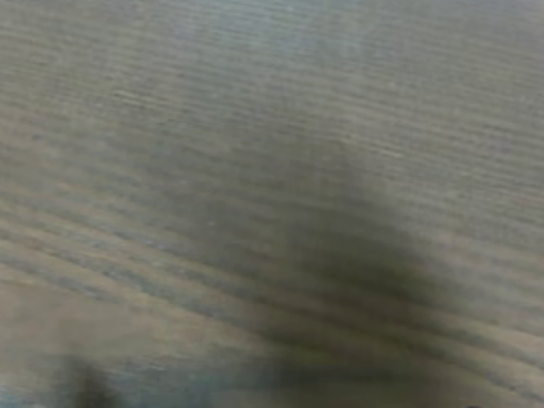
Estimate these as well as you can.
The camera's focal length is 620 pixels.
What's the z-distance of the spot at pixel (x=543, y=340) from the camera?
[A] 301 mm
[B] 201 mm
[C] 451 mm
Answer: [B] 201 mm
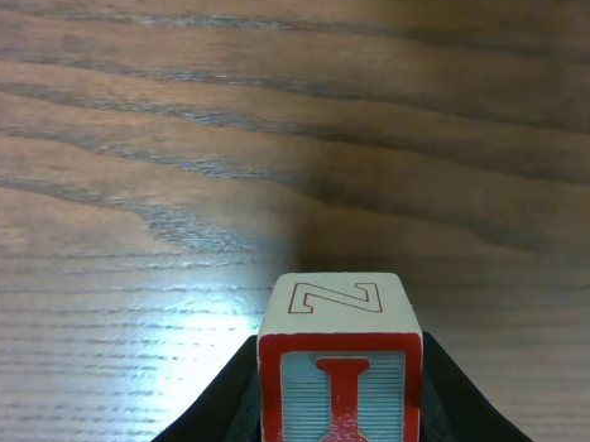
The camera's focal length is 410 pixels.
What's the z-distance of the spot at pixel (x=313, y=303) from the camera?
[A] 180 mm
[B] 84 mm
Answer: [B] 84 mm
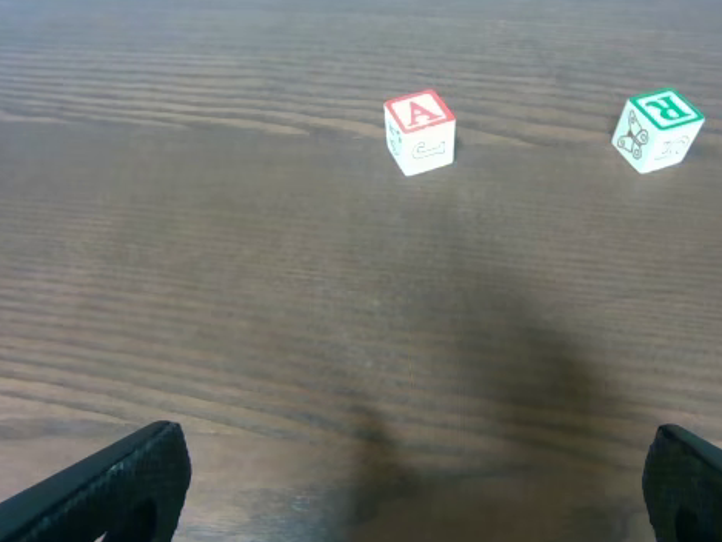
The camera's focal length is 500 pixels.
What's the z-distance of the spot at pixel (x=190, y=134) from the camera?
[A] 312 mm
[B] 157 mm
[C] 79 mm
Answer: [A] 312 mm
